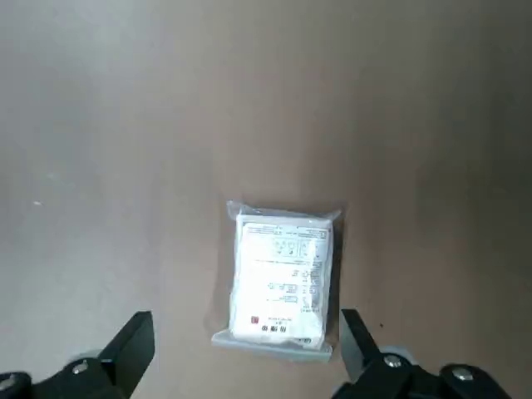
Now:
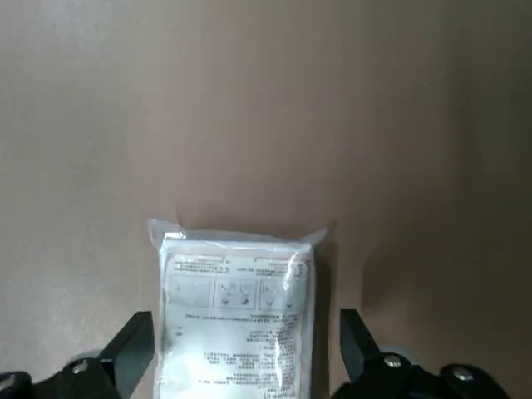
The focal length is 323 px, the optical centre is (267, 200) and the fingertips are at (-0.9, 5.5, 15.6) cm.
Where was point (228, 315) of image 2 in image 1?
[280, 260]
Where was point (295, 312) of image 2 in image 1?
[321, 260]
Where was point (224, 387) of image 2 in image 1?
[277, 304]
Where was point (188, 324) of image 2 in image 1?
[256, 266]
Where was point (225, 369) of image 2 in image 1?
[278, 293]
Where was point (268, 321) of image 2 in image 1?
[305, 264]
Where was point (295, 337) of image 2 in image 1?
[320, 275]
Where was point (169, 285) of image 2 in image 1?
[244, 242]
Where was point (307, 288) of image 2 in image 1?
[328, 246]
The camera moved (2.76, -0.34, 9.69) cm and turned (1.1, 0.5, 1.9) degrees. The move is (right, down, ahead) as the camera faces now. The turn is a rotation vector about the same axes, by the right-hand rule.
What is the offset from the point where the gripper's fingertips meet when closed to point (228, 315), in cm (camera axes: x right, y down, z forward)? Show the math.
Match in image 1: (280, 260)
Lens distortion: small
With the camera's turn undone = (280, 260) rotated by (-1.1, -0.5, -1.9) degrees = (279, 266)
Shift in x = 279 - 228 = 51 px
Pixels from centre = 279 - 267 = 12 px
Depth = (focal length * move right - pixels from centre * move ahead) / shift = (323 * 2.76 - 12 * 9.69) / 51 = (891.48 - 116.28) / 51 = 775.2 / 51 = 15.2 cm
Right of the camera = (x - centre x) * depth / focal length = (228 - 267) * 15.2 / 323 = -1.8 cm
Down from the camera = (y - centre y) * depth / focal length = (315 - 200) * 15.2 / 323 = 5.4 cm
From the fingertips = (right, down, depth) - fingertips = (-1.8, 5.4, 15.2) - (-0.9, 5.5, 15.6) = (-0.9, -0.1, -0.4) cm
Between the fingers? yes
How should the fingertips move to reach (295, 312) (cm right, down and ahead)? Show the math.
Match in image 1: (321, 260)
Lens distortion: small
With the camera's turn undone = (321, 260) rotated by (-1.1, -0.5, -1.9) degrees = (320, 265)
Shift in y = 265 - 312 = -47 px
Pixels from centre = 265 - 200 = 65 px
Depth = (focal length * move down - pixels from centre * move ahead) / shift = (323 * (-0.34) - 65 * 9.69) / (-47) = (-109.82 - 629.85) / (-47) = -739.67 / (-47) = 15.7 cm
Right of the camera = (x - centre x) * depth / focal length = (295 - 267) * 15.7 / 323 = 1.4 cm
Down from the camera = (y - centre y) * depth / focal length = (312 - 200) * 15.7 / 323 = 5.4 cm
From the fingertips = (right, down, depth) - fingertips = (1.4, 5.4, 15.7) - (-0.9, 5.5, 15.6) = (2.3, -0.1, 0.1) cm
Between the fingers? maybe
